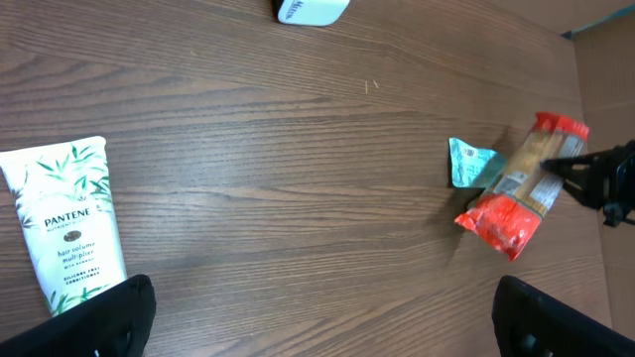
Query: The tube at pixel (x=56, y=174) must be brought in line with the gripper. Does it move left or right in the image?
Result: Right
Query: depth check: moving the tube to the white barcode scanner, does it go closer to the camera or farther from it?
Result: Farther
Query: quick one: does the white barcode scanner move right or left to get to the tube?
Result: Left
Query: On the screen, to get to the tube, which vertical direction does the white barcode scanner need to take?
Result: Down
